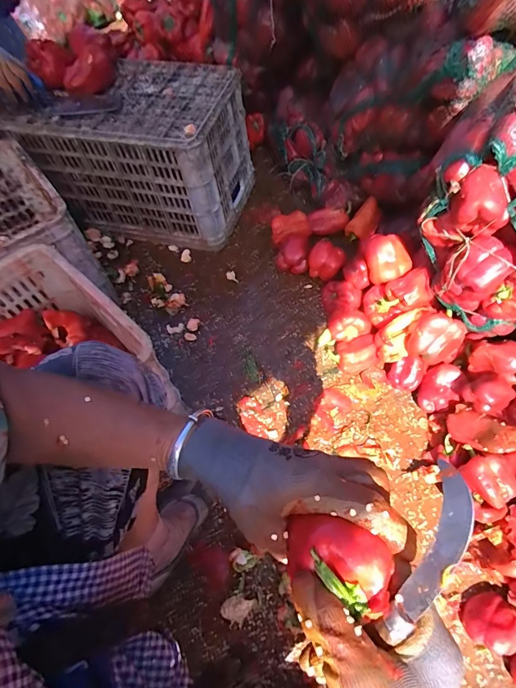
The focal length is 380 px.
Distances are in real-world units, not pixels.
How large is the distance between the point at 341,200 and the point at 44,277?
754 mm

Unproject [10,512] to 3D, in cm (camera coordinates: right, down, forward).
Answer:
(-22.5, 15.6, 34.5)

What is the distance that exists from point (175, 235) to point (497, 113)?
77.7cm

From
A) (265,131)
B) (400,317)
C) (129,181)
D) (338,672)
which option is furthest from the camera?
(265,131)

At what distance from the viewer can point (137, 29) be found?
4.334 ft

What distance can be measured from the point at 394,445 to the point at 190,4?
57.67 inches

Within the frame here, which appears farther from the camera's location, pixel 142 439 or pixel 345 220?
pixel 345 220

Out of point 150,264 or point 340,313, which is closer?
point 340,313

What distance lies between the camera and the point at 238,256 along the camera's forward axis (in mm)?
1065

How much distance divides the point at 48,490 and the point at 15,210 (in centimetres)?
92.5

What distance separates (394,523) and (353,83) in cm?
100.4

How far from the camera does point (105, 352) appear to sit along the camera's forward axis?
1.271 ft

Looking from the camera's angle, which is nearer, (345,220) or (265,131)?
(345,220)

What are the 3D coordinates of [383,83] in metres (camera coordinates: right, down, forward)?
(0.273, -0.553, 0.841)

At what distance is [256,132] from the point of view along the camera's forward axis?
1.307m

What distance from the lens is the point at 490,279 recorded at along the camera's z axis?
1.944 ft

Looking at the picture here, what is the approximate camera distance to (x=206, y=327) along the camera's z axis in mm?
948

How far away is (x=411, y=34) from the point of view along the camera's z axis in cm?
78.8

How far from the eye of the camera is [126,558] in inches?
16.63

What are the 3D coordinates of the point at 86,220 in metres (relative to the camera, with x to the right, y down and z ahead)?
(-0.480, -0.343, 1.133)

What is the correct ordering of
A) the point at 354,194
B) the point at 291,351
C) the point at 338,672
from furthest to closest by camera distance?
the point at 354,194
the point at 291,351
the point at 338,672

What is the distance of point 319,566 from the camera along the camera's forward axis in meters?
0.216

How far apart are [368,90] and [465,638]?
1061mm
